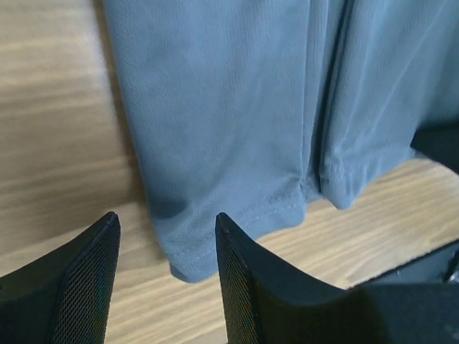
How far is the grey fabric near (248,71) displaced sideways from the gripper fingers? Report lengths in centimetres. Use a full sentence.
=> In the left-right direction, the grey fabric near (248,71) is displaced from the claw by 3.5 cm right.
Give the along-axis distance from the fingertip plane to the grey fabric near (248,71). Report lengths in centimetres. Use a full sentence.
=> Measured along the approach axis, the fingertips are short of the grey fabric near (248,71) by 4.7 cm.
